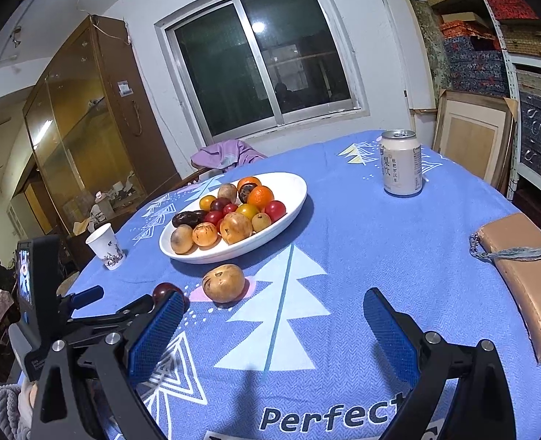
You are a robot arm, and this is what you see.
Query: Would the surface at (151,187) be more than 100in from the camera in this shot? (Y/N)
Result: N
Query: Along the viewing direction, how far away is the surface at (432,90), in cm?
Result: 101.2cm
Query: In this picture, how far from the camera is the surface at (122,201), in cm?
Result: 131.4cm
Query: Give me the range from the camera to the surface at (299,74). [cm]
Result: 127.4cm
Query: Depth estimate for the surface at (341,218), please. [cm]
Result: 30.0cm
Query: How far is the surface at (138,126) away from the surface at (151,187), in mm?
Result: 415mm
